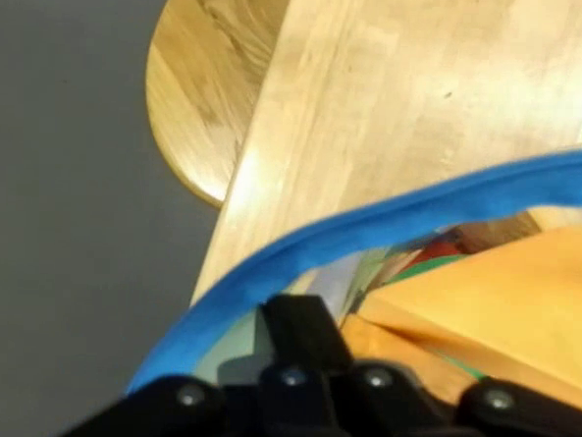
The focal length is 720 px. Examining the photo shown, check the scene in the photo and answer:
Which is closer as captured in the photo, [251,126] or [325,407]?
[325,407]

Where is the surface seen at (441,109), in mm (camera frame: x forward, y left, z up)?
(433, -82, 61)

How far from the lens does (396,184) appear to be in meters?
0.44

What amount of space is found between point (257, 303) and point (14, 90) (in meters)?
1.81

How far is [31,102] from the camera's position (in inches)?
69.69

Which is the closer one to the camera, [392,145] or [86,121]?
[392,145]

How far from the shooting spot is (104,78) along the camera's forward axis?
169.7 centimetres

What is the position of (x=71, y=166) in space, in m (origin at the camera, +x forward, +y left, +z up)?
(1.722, 0.539, 0.131)

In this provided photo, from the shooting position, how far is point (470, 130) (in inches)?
16.85

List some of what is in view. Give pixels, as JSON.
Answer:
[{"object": "orange wedge", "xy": [548, 325]}]

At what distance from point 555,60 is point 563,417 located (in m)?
0.33

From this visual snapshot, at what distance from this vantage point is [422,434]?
106 mm

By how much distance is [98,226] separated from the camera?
5.528 ft

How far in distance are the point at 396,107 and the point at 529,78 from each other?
0.07 meters

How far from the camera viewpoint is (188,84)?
878mm

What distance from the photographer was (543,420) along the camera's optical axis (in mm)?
119

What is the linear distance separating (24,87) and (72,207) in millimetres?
345

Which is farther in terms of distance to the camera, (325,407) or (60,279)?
(60,279)
